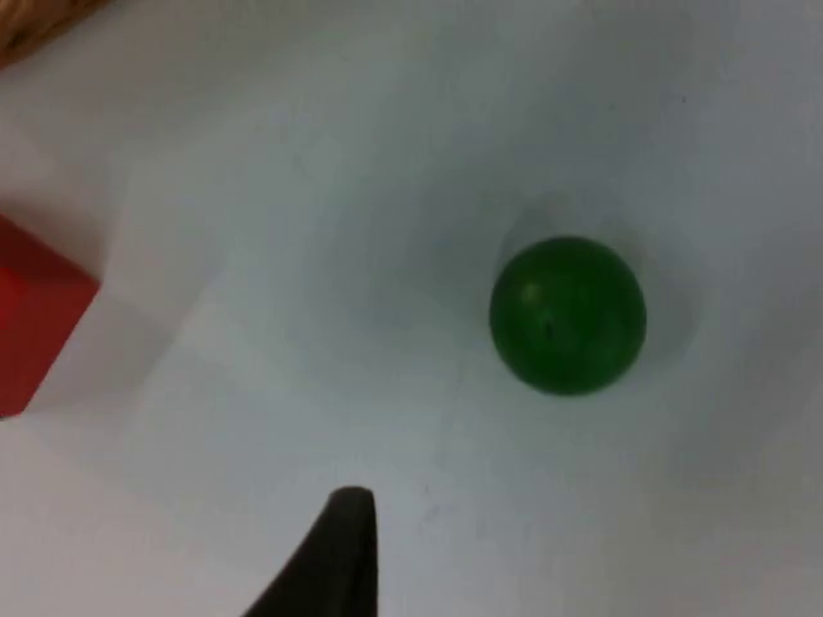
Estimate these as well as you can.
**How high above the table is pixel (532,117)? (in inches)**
0.0in.

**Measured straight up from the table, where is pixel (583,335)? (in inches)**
1.5in.

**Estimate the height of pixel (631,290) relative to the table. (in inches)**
1.2in.

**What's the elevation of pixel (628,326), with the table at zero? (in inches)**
1.3in.

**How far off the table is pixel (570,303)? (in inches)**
1.5in.

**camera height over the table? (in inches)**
9.8in.

